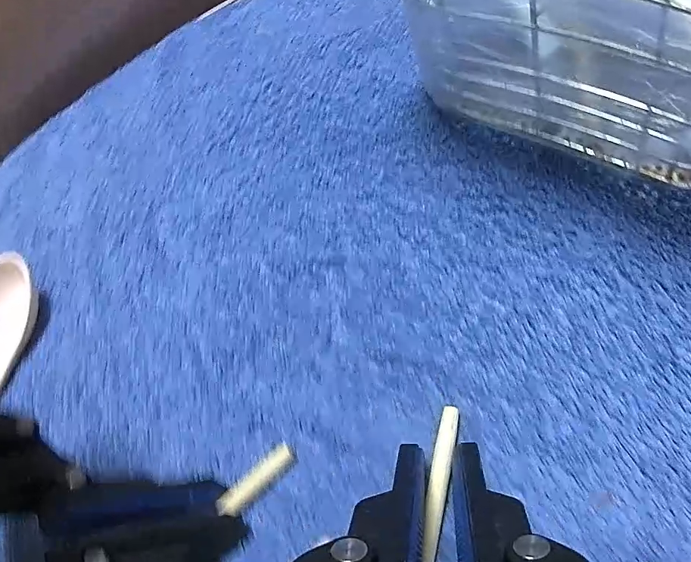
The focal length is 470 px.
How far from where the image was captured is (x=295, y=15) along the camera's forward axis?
0.940 ft

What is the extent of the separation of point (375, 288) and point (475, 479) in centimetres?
7.4

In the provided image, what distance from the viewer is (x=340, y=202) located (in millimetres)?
175

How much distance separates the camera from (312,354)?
5.72 inches

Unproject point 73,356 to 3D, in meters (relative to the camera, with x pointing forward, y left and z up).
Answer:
(0.181, 0.124, -0.028)

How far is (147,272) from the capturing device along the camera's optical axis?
19.0 centimetres

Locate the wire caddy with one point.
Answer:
(603, 41)

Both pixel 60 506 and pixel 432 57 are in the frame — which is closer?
pixel 60 506

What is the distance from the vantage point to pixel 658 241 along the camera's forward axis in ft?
0.424

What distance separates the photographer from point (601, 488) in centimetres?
9.9

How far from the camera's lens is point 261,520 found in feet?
0.400

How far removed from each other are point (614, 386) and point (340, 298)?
0.294 feet

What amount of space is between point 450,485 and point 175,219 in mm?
160

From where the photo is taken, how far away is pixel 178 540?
0.113 m

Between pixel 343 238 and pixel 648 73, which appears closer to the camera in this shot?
pixel 648 73

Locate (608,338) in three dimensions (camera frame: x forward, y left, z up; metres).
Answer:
(0.119, -0.076, -0.016)

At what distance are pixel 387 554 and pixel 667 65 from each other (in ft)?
0.464

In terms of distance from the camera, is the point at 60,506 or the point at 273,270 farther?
the point at 273,270
